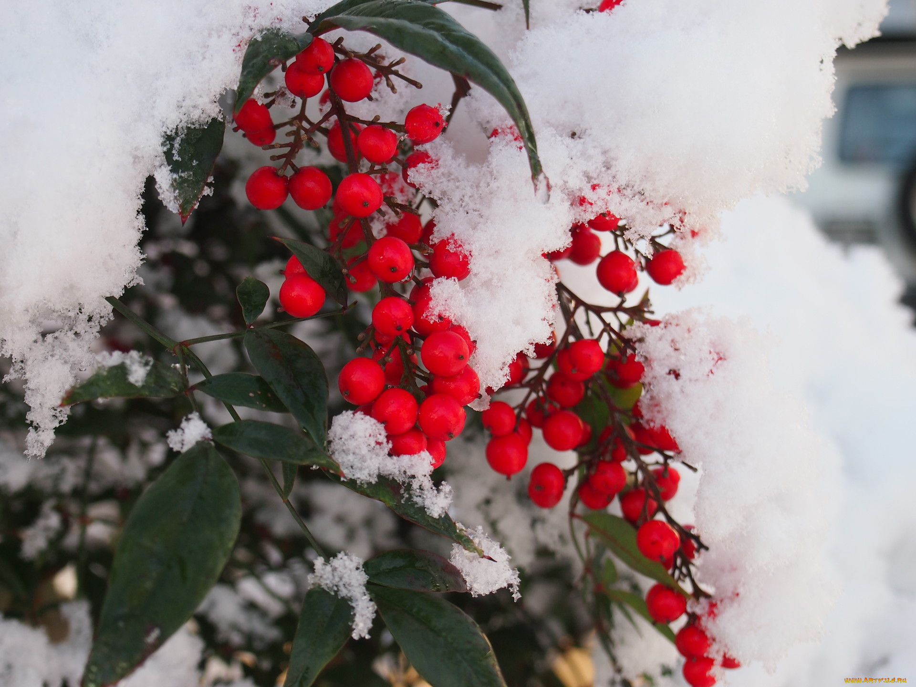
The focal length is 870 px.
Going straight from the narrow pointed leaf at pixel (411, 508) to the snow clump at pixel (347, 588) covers 2.4 centimeters.
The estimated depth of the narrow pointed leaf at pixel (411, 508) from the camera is 14.5 centimeters.
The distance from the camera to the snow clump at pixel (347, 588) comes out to 15.7 centimeters.
